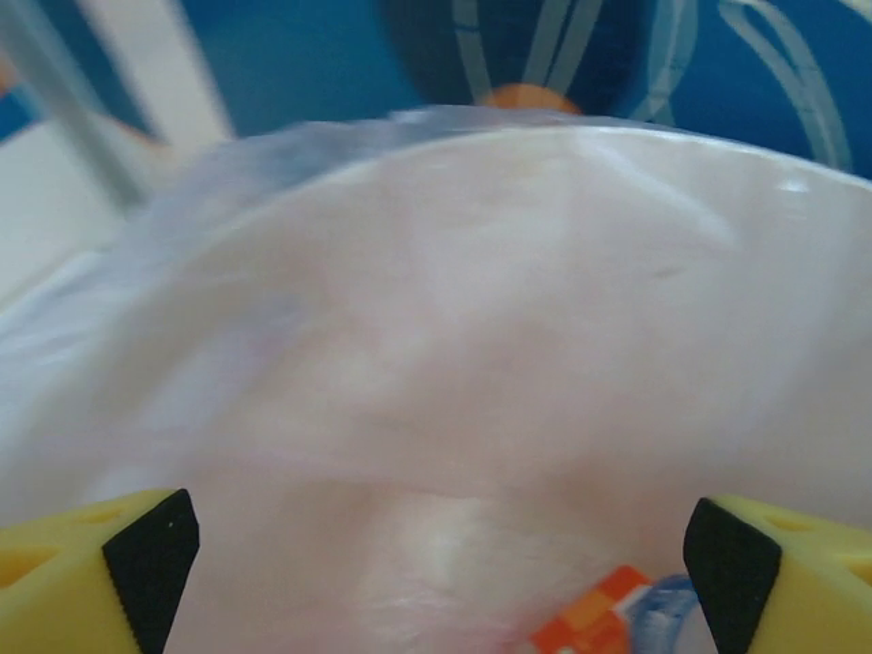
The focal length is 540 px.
Q1. Is the orange label at (600, 630) closer to the right or left edge of the photo?
A1. Right.

Q2. Would shoving the orange label at (600, 630) rightward bring it closer to the middle of the picture?
A2. No.

